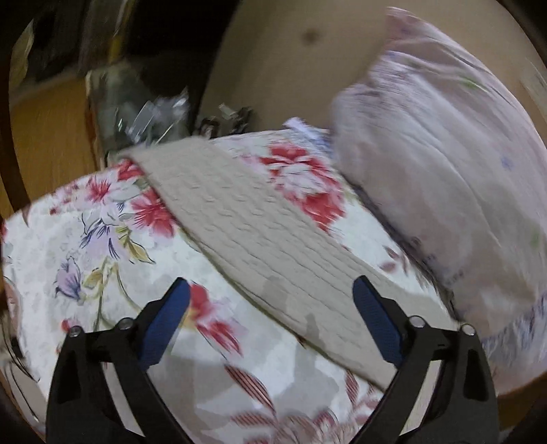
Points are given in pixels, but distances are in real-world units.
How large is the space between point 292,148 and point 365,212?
0.13 meters

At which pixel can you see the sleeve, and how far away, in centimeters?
(267,246), 17.2 centimeters

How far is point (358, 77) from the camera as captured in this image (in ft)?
1.16

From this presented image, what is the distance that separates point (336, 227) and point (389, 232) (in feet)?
0.34

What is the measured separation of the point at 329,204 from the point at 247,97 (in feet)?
1.71

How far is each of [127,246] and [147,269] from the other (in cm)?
2.4

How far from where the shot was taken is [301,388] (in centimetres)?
11.6

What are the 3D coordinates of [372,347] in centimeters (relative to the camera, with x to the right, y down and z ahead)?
(9.3, 11.4, 15.6)

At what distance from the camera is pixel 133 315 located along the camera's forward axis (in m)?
0.10

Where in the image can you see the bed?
(85,239)

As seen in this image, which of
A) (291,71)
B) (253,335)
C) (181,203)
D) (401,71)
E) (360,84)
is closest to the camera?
(253,335)

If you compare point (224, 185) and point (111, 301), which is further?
point (224, 185)

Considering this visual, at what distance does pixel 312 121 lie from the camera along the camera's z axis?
1.570 feet

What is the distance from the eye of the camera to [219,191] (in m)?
0.18

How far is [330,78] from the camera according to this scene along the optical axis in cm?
39.7

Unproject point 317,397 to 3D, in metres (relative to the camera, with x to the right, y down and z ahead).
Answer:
(0.034, 0.129, 0.115)

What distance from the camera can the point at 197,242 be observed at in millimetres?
148

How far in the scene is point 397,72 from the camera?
205 millimetres

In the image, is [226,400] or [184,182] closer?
[226,400]
